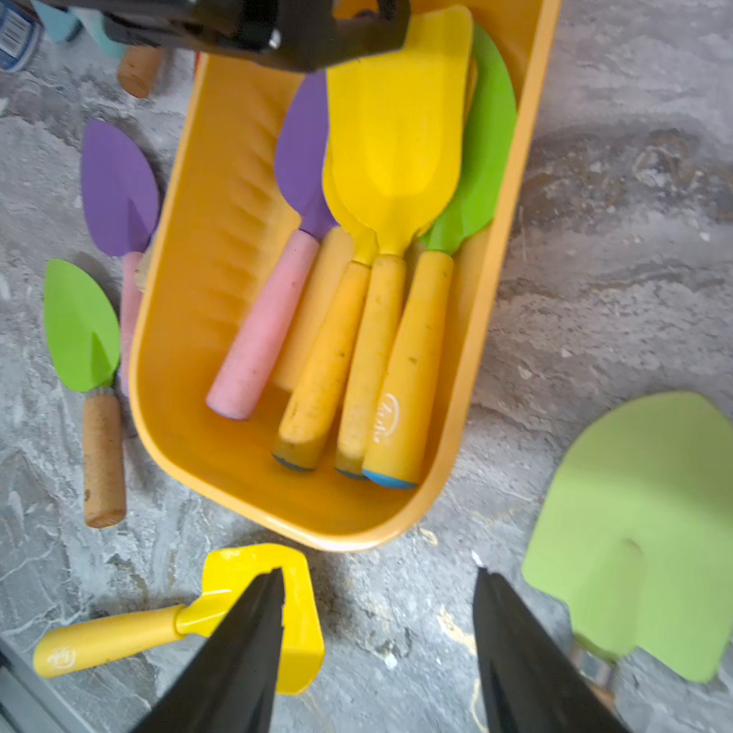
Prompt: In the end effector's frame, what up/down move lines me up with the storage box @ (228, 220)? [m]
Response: up by 0.053

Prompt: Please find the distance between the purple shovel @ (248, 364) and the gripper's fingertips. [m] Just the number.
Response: 0.147

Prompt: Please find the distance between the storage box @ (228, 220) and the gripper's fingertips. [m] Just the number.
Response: 0.195

